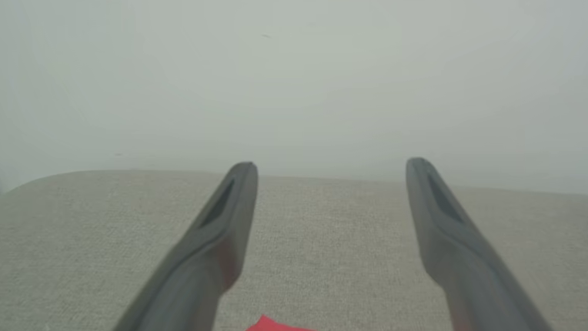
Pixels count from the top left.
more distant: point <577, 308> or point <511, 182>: point <511, 182>
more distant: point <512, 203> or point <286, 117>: point <286, 117>
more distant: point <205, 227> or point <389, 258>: point <389, 258>
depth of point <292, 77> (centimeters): 63
